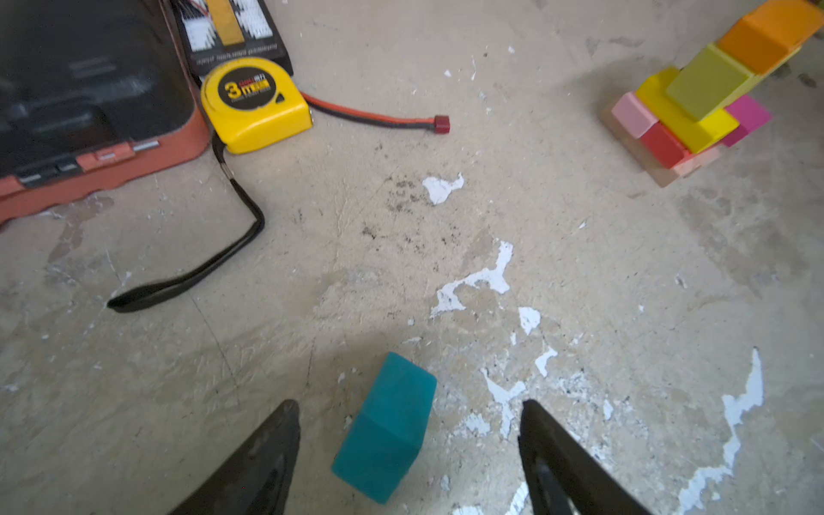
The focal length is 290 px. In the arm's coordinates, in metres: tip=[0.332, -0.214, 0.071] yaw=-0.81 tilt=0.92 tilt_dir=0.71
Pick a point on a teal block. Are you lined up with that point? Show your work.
Teal block: pixel (385, 428)
Spot straight below the gripper: (401, 417)
Gap right in the picture ≈ -0.008 m
Gap up in the picture ≈ -0.004 m
Picture right, in the arm's axes = (cos(yaw), sin(yaw)) = (cos(-0.81), sin(-0.81)) = (0.689, -0.724)
Picture up, in the arm's axes = (-sin(yaw), cos(yaw)) = (0.724, 0.689)
Move = gap right × picture right + gap up × picture up = -0.008 × (0.689, -0.724) + (-0.004) × (0.724, 0.689) = (-0.008, 0.003) m
New position = tip + move = (0.332, -0.214) + (-0.008, 0.003) = (0.324, -0.211) m
Distance to move = √((-0.008)² + 0.003²) = 0.009 m
Lined up (within 0.02 m)? 0.009 < 0.02, so yes
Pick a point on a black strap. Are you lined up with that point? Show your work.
Black strap: pixel (187, 276)
Spot straight below the gripper: (401, 417)
Gap right in the picture ≈ -0.118 m
Gap up in the picture ≈ 0.066 m
Picture right, in the arm's axes = (cos(yaw), sin(yaw)) = (cos(-0.81), sin(-0.81)) = (0.689, -0.724)
Picture up, in the arm's axes = (-sin(yaw), cos(yaw)) = (0.724, 0.689)
Move = gap right × picture right + gap up × picture up = -0.118 × (0.689, -0.724) + 0.066 × (0.724, 0.689) = (-0.034, 0.131) m
New position = tip + move = (0.332, -0.214) + (-0.034, 0.131) = (0.298, -0.083) m
Distance to move = √((-0.034)² + 0.131²) = 0.135 m
Lined up (within 0.02 m)? 0.135 ≥ 0.02, so no
